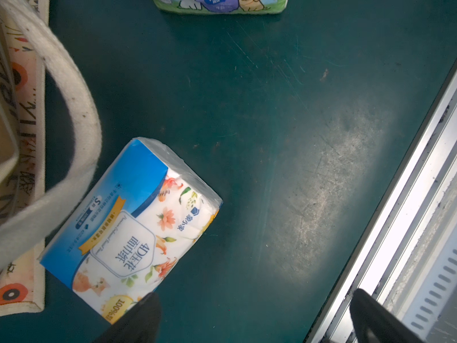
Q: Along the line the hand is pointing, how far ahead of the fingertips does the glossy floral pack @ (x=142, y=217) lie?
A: 55 mm.
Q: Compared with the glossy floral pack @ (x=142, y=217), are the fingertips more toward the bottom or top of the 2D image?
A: Bottom.
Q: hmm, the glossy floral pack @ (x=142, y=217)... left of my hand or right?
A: Left.
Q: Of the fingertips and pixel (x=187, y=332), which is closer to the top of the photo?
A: The fingertips.
